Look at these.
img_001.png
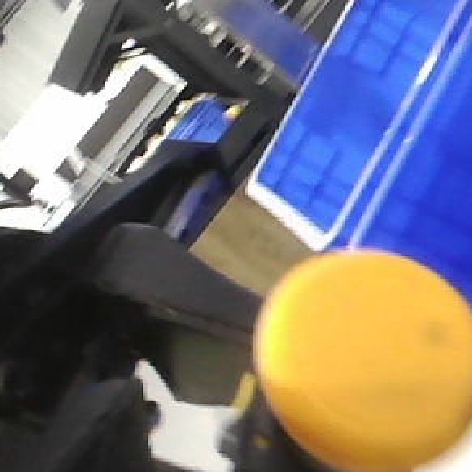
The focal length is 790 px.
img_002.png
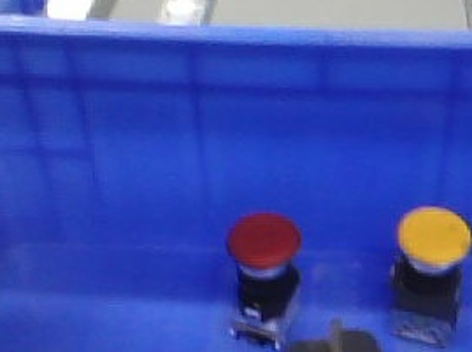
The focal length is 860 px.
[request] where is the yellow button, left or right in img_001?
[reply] right
